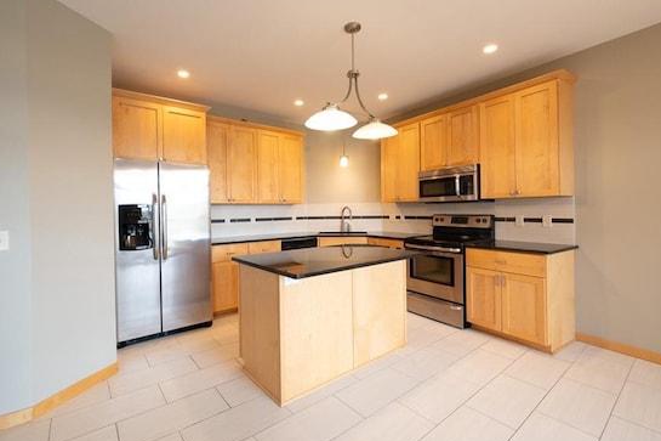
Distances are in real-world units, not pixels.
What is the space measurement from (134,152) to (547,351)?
13.8ft

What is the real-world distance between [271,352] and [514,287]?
2278mm

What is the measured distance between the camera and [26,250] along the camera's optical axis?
1794mm

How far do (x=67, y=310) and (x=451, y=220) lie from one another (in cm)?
391

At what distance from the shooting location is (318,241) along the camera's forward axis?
4.45 m

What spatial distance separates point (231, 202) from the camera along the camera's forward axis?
3.91 metres

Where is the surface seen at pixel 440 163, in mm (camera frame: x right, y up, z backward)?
(1337, 708, -3845)

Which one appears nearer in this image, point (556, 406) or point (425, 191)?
point (556, 406)

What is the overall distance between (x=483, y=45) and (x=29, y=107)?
11.3 feet

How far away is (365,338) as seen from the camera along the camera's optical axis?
99.1 inches

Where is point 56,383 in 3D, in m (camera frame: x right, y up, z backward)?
(-1.84, -1.09, -1.97)

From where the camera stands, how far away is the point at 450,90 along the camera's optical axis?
12.4 ft

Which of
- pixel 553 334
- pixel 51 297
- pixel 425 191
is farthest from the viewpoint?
pixel 425 191

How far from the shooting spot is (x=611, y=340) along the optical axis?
2894 mm

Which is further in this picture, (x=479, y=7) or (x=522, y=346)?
(x=522, y=346)

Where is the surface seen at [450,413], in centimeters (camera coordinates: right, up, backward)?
(73, -119, -201)

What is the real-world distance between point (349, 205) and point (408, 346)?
2.75 metres

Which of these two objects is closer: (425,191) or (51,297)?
(51,297)

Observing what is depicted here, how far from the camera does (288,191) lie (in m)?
4.48

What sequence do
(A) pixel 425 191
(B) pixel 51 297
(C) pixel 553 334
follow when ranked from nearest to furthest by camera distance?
(B) pixel 51 297 → (C) pixel 553 334 → (A) pixel 425 191

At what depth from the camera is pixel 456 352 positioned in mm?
2831

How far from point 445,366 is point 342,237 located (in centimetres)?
228

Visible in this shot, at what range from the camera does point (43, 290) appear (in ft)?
6.18
